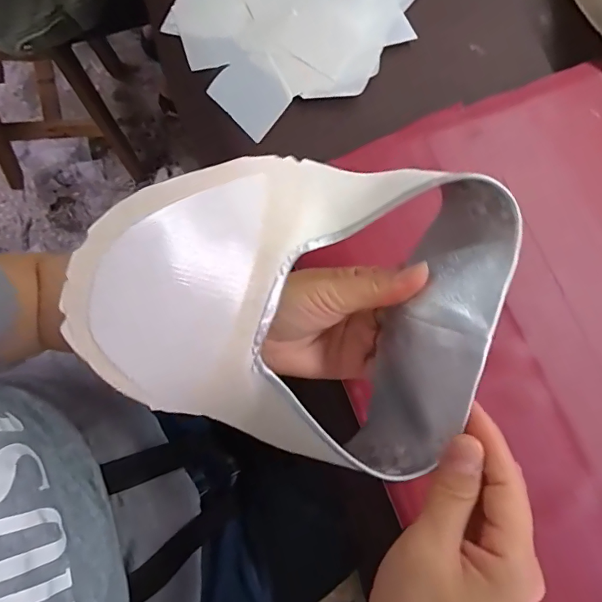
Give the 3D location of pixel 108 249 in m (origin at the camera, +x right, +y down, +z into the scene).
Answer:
(-0.075, -0.020, 0.171)

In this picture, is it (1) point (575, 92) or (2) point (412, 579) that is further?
(1) point (575, 92)

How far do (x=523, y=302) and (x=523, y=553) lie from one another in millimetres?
171

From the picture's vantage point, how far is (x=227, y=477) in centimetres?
41.5

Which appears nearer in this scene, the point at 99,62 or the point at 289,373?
the point at 289,373

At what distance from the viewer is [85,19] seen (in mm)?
640

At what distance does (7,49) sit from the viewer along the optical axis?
2.199ft

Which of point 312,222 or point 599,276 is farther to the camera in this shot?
point 599,276

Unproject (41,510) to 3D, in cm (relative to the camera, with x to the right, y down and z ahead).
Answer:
(-15.1, 12.2, 25.3)

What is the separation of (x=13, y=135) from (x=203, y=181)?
1.03 m

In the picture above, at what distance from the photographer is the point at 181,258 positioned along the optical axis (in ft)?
0.61

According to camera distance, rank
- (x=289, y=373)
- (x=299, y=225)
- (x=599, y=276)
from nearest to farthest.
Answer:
(x=299, y=225) < (x=289, y=373) < (x=599, y=276)

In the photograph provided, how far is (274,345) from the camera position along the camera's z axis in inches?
10.07

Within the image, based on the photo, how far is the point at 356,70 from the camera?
1.194 feet

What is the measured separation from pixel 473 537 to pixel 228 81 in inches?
14.68

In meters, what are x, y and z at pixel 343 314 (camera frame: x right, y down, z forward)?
(0.023, 0.007, 0.238)

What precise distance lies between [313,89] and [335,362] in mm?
235

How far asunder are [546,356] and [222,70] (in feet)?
1.13

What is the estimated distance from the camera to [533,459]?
29.2 cm

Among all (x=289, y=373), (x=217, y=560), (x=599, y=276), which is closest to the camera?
(x=289, y=373)

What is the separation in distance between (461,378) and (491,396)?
107mm

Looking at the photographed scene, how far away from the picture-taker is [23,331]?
1.124 ft

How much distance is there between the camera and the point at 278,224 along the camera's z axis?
8.26 inches
